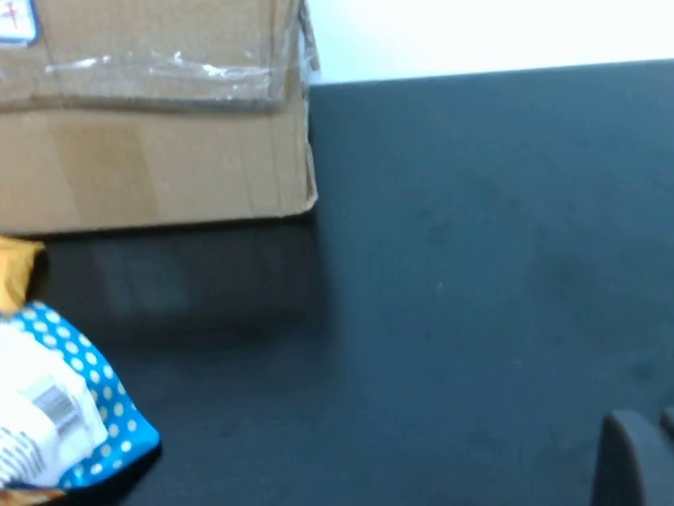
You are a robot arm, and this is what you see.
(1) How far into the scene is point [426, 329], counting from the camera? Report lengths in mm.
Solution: roughly 433mm
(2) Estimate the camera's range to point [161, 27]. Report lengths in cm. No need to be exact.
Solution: roughly 40cm
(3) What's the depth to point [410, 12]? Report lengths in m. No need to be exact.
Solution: roughly 0.67m
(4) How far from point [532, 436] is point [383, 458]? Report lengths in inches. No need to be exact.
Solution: roughly 3in
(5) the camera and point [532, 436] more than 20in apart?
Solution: no
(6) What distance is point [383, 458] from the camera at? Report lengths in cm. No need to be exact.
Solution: roughly 37cm
